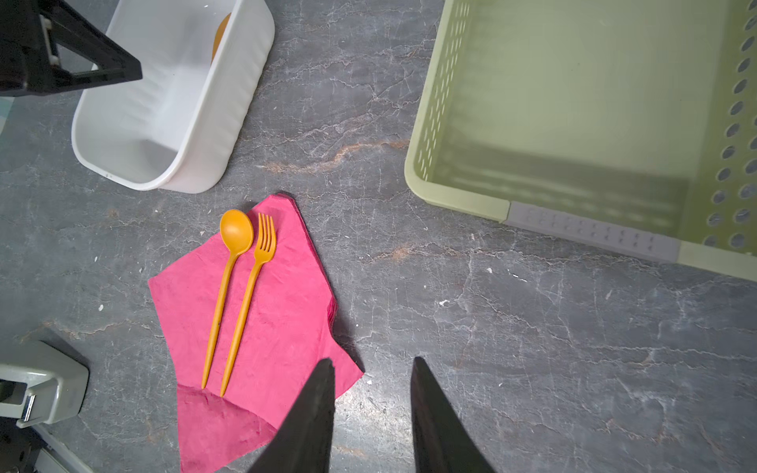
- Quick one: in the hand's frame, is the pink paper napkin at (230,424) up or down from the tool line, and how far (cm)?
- down by 19 cm
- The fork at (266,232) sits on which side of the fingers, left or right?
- left
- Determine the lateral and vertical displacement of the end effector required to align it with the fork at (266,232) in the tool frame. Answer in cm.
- left by 11 cm; down by 4 cm
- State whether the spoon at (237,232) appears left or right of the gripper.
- left
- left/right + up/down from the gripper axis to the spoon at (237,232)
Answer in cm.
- left by 13 cm; down by 4 cm
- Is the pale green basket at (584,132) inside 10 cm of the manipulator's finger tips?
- no
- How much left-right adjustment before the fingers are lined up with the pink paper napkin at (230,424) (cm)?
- left by 13 cm
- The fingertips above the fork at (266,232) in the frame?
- no
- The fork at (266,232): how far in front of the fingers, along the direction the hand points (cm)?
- 18 cm
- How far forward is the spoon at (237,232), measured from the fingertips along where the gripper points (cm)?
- 18 cm
